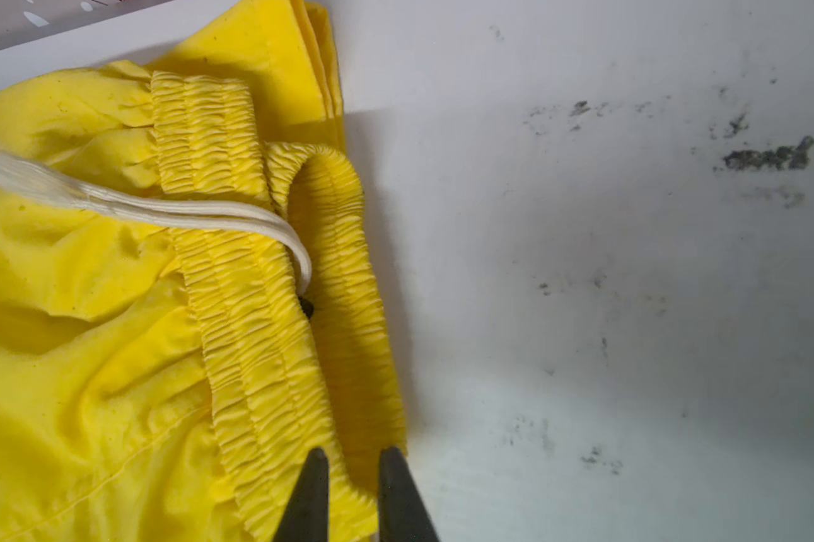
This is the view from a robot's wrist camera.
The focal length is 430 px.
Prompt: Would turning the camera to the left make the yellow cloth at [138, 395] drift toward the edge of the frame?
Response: No

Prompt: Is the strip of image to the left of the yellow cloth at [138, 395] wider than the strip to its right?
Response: No

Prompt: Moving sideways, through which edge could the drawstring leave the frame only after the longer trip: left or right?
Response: Right

